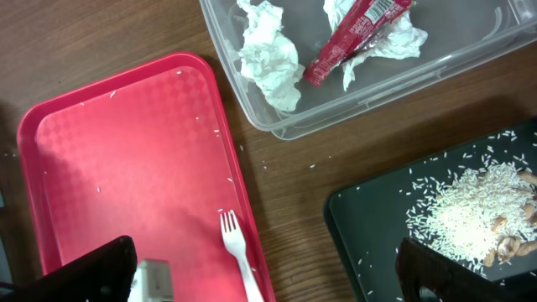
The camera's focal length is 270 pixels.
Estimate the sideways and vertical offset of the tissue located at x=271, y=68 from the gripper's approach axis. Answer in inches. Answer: 0.2 inches to the right, 1.1 inches up
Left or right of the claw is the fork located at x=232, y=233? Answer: Left
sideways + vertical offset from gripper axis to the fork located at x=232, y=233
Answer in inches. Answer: 1.7 inches to the left, 6.2 inches down
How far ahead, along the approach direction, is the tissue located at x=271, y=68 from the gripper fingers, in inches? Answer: Approx. 9.2 inches
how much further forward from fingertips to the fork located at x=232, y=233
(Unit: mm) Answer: Approx. 186 millimetres
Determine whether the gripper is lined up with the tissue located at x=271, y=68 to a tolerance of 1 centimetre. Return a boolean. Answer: False
